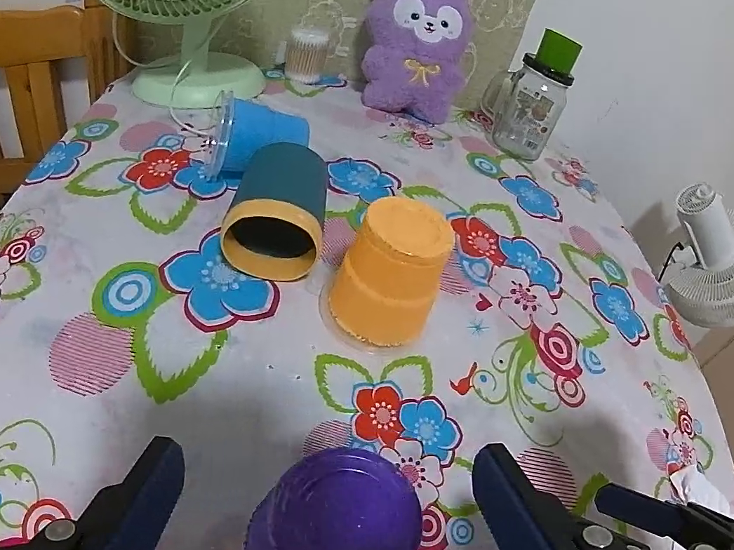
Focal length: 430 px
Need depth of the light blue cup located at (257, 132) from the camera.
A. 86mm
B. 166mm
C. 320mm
C
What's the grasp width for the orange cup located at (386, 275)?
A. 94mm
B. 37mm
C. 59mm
C
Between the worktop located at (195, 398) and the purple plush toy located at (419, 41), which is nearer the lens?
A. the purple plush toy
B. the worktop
B
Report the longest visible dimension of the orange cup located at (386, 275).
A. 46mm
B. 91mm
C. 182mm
B
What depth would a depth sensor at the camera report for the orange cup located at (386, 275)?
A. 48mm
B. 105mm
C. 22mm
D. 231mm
D
